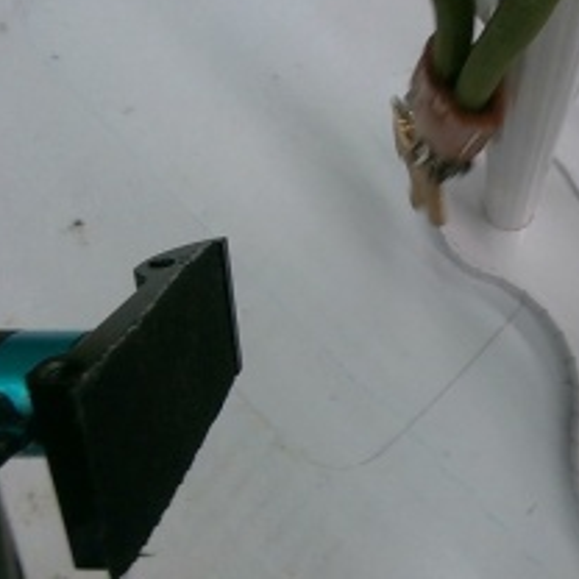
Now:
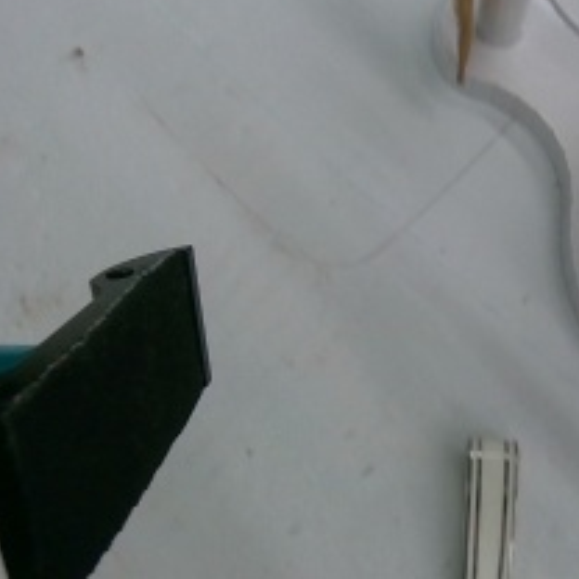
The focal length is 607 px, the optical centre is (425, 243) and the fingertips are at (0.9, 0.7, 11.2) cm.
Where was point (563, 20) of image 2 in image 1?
[574, 193]
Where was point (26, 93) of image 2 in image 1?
[27, 269]
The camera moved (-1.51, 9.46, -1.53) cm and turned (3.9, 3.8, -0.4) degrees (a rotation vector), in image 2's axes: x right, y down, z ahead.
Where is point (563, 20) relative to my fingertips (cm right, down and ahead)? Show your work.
Match in image 1: (574, 193)
Lens distortion: small
Without the rotation = (574, 193) rotated by (-3.9, -3.8, 0.4) degrees = (532, 236)
Disparity in y = 236 - 20 = 216 px
Pixels from centre = 236 - 243 = -7 px
Depth = (focal length * move down - pixels from centre * move ahead) / disparity = (607 * 9.46 - (-7) * (-1.53)) / 216 = (5742.22 - 10.71) / 216 = 5731.51 / 216 = 26.5 cm
Right of the camera = (x - centre x) * depth / focal length = (563 - 425) * 26.5 / 607 = 6.0 cm
Down from the camera = (y - centre y) * depth / focal length = (20 - 243) * 26.5 / 607 = -9.7 cm
Offset = (right, down, depth) - fingertips = (6.0, -9.7, 26.5) - (0.9, 0.7, 11.2) = (5.1, -10.4, 15.3) cm
Between the fingers? no
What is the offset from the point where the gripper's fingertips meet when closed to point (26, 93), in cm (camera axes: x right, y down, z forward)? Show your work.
Match in image 1: (27, 269)
Lens distortion: small
Without the rotation = (27, 269) rotated by (-3.9, -3.8, 0.4) degrees = (-36, 310)
Disparity in y = 310 - 93 = 217 px
Pixels from centre = 310 - 243 = 67 px
Depth = (focal length * move down - pixels from centre * move ahead) / disparity = (607 * 9.46 - 67 * (-1.53)) / 217 = (5742.22 - (-102.51)) / 217 = 5844.73 / 217 = 26.9 cm
Right of the camera ~ -17.9 cm
Down from the camera ~ -6.8 cm
Offset = (right, down, depth) - fingertips = (-17.9, -6.8, 26.9) - (0.9, 0.7, 11.2) = (-18.8, -7.5, 15.7) cm
Between the fingers? no
